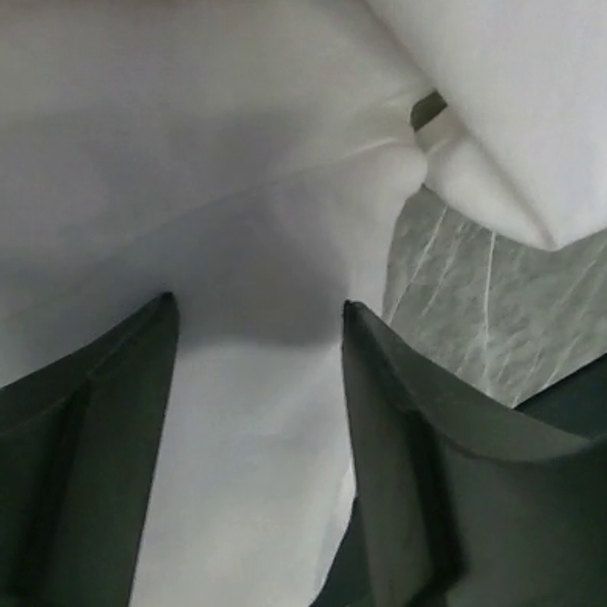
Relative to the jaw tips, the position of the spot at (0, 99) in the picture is higher.
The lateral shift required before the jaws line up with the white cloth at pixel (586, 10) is 76 mm right.
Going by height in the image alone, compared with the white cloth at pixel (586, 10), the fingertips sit lower.
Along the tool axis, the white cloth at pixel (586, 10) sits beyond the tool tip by 49 mm.
